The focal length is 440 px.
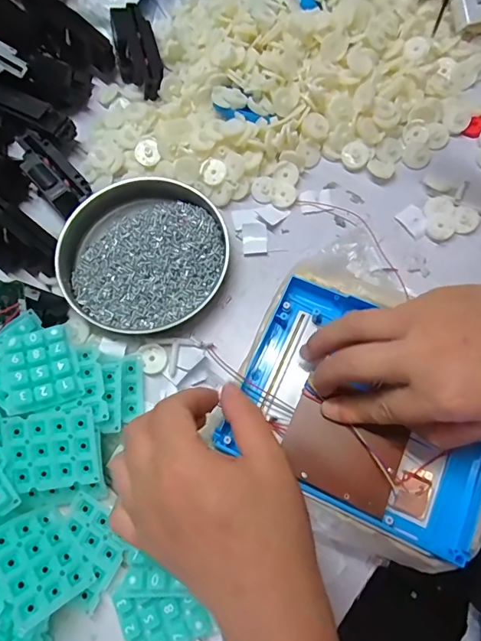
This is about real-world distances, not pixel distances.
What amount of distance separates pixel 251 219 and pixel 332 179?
0.272 feet

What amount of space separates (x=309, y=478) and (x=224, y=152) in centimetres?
28.0

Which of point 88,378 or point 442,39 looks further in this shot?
point 442,39

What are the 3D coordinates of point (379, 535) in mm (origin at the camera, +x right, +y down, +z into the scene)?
(84, 129, 264)

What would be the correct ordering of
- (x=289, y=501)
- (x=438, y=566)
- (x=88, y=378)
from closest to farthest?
(x=289, y=501) → (x=438, y=566) → (x=88, y=378)

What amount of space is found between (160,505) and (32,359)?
159mm

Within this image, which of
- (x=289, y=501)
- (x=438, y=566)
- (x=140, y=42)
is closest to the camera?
(x=289, y=501)

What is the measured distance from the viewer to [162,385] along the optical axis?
0.343m

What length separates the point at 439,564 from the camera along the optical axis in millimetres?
256

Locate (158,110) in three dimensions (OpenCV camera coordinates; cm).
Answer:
(-7.6, -19.4, 40.3)

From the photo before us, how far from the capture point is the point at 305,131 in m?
0.385

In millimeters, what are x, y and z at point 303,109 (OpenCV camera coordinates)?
(57, -190, 390)

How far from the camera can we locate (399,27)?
0.411m

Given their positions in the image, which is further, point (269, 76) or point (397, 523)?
point (269, 76)

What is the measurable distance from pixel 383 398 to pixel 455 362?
0.048m

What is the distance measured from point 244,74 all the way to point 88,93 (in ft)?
0.511

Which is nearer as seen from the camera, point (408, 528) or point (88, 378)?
point (408, 528)

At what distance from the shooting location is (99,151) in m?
0.404

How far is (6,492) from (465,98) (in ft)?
1.600

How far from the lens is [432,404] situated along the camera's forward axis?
22.4 cm

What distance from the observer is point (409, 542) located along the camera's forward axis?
0.850 feet

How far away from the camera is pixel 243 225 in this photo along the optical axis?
378mm

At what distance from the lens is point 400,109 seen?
388 millimetres
